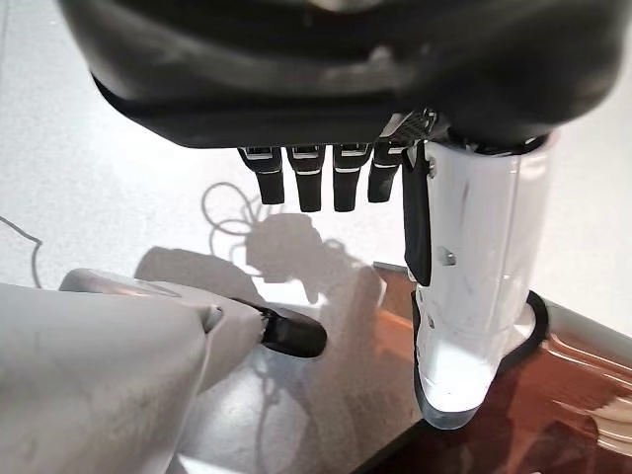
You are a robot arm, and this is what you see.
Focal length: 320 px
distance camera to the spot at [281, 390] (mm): 499
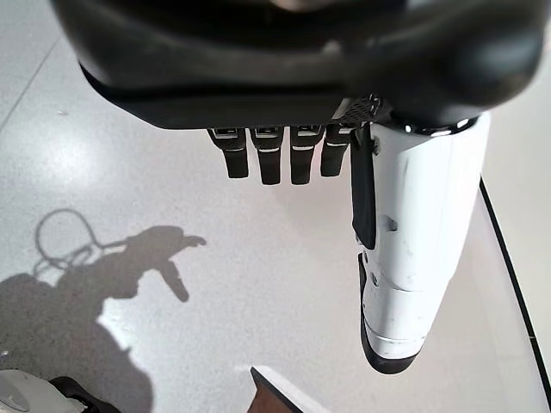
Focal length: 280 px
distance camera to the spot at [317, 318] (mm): 702
